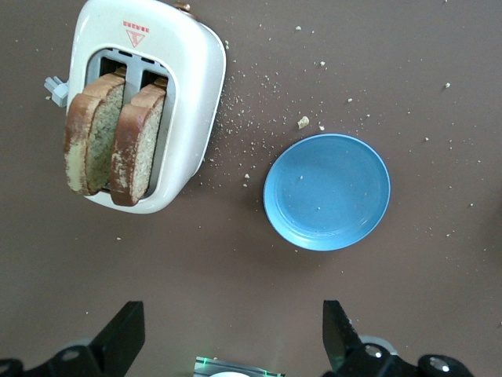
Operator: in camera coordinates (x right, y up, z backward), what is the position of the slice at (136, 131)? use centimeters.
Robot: (-9.3, 4.8, -24.1)
